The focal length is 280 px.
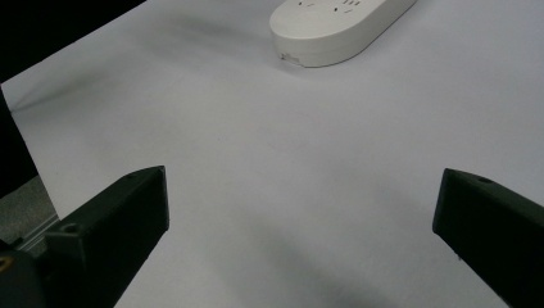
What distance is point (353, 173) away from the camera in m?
0.18

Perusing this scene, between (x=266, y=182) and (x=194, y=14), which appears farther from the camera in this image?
(x=194, y=14)

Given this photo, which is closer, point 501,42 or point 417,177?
point 417,177

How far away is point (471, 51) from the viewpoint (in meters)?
0.22

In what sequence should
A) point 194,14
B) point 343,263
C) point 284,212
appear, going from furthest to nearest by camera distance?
point 194,14 → point 284,212 → point 343,263

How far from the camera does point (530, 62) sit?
194 millimetres

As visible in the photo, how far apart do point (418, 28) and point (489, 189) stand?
23.5 cm

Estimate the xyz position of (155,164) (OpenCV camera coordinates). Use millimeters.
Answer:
(-98, 9, 235)

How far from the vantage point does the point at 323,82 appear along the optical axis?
24.0 centimetres

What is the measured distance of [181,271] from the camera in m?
0.17

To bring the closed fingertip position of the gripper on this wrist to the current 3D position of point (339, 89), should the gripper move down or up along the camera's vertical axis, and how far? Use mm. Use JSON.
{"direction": "up", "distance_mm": 60}

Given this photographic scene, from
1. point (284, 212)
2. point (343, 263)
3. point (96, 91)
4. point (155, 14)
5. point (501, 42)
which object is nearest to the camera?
point (343, 263)

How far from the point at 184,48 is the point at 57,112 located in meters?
0.17

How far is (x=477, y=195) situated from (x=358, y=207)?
10.2 cm

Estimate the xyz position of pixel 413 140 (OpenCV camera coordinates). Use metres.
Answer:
(0.093, -0.009, 0.181)

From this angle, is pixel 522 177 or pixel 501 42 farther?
pixel 501 42

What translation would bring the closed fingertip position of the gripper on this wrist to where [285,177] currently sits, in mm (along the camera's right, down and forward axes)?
(1, 10, 79)

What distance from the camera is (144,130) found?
0.886 ft

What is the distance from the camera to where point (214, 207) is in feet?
0.63

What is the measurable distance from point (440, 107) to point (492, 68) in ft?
0.17

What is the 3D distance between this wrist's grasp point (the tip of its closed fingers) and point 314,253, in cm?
6.6

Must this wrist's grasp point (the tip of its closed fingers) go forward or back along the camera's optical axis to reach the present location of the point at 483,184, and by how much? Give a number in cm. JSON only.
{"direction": "back", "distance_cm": 4.5}

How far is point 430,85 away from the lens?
20.6 centimetres

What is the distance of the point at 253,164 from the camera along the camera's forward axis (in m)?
0.21

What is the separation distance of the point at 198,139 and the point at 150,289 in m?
0.12

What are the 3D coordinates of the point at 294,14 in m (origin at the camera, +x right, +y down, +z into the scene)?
(0.022, -0.132, 0.264)

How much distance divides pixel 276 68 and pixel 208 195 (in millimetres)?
143
